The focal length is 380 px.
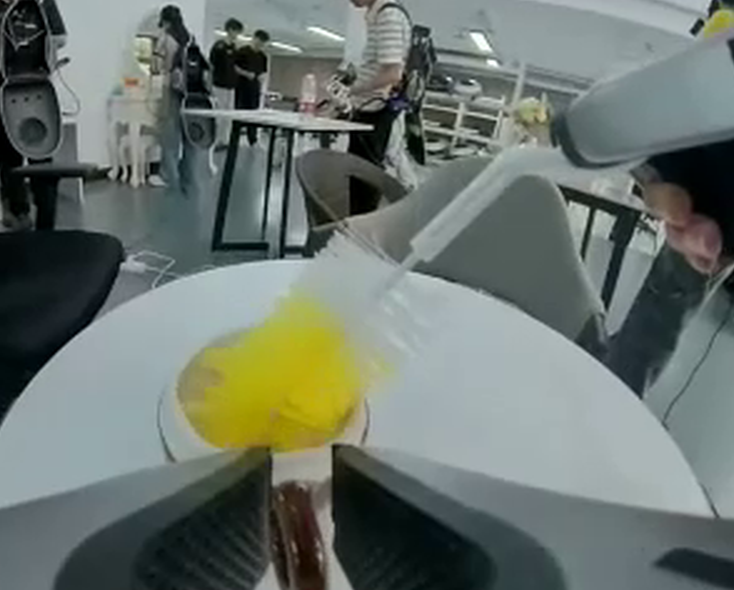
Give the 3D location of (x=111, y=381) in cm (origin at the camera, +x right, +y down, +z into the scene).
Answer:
(-17.2, 6.3, 22.0)

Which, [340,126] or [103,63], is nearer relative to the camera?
[340,126]

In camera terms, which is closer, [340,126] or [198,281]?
[198,281]

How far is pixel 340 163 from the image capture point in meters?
1.295

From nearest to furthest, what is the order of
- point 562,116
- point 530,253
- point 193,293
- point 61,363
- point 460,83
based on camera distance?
point 562,116, point 61,363, point 193,293, point 530,253, point 460,83

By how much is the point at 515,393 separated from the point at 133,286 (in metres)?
1.556

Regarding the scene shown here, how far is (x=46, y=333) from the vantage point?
50.7cm

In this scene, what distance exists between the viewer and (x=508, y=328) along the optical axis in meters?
0.392

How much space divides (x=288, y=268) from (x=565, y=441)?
1.018 feet

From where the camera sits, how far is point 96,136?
7.868 ft

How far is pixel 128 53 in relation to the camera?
2.361m

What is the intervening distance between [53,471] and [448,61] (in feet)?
18.225

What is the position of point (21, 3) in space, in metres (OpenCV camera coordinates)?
(-1.670, -1.451, 1.067)

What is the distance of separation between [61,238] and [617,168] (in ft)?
3.523

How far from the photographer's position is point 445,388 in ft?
1.025

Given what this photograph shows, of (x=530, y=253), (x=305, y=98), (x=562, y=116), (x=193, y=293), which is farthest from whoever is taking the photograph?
(x=305, y=98)

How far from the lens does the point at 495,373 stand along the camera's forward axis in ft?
1.100

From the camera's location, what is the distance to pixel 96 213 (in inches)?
78.43

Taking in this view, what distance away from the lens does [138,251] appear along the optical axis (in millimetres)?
1677

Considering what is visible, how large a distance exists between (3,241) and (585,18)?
520.3cm

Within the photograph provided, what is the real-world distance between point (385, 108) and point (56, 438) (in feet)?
6.766

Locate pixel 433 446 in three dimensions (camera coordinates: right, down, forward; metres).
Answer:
(0.048, 0.107, 0.263)

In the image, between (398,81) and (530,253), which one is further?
(398,81)
